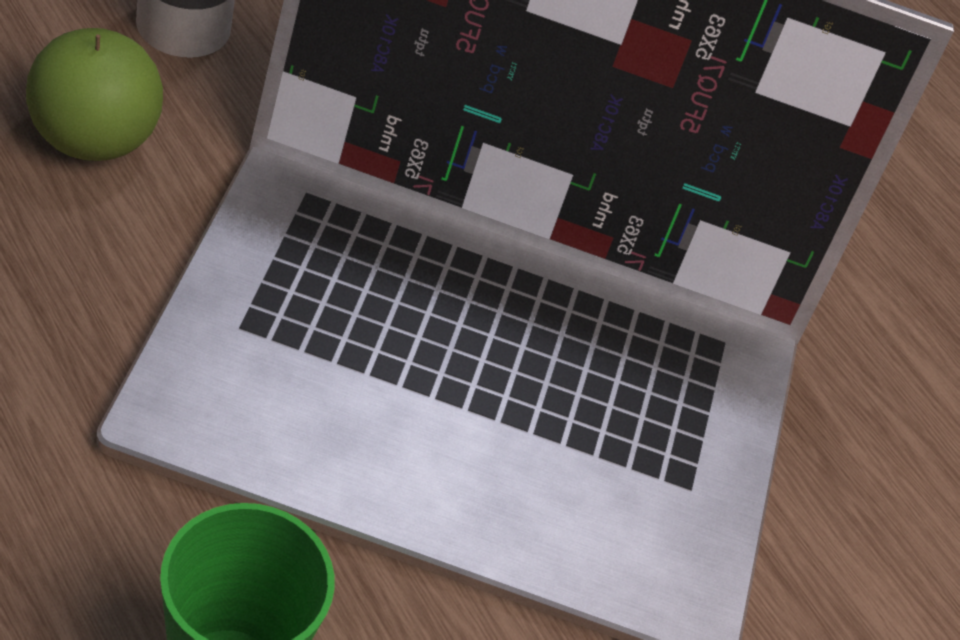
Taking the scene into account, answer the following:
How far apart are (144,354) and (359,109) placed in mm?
196

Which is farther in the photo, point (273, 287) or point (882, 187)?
point (882, 187)

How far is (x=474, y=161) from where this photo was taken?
96.6cm

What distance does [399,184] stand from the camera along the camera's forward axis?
3.230 ft

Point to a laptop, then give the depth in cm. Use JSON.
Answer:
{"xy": [529, 286], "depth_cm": 96.8}

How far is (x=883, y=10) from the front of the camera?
86.9 centimetres

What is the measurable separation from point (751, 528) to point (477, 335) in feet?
0.610

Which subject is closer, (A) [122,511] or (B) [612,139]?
(A) [122,511]

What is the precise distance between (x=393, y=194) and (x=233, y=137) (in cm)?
10.7

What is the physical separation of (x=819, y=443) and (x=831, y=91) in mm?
205

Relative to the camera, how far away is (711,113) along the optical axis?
91.9 centimetres

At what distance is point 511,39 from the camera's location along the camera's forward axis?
920 millimetres

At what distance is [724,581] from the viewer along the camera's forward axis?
0.871m

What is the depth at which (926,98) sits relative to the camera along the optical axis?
3.860 feet

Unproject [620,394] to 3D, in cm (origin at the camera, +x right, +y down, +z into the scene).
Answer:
(7.9, 4.2, 93.3)

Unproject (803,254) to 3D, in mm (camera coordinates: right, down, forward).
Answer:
(187, -38, 956)

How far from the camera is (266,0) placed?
109.1 cm

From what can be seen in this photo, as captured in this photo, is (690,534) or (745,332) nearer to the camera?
(690,534)
